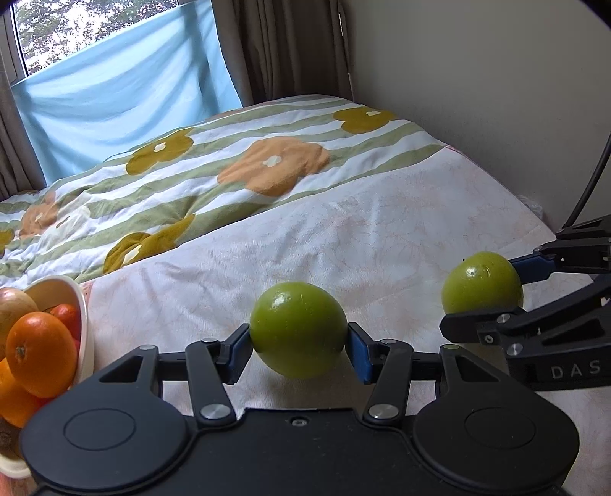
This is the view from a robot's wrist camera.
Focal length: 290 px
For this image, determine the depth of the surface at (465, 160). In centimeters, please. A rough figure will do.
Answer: ~29 cm
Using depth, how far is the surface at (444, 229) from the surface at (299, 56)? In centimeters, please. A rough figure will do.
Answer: ~128 cm
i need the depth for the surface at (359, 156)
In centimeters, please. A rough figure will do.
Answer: ~66 cm
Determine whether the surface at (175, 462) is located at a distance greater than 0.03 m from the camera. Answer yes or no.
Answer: yes
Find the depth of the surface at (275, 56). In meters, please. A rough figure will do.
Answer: ~1.05 m
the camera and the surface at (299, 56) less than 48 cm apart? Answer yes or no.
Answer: no
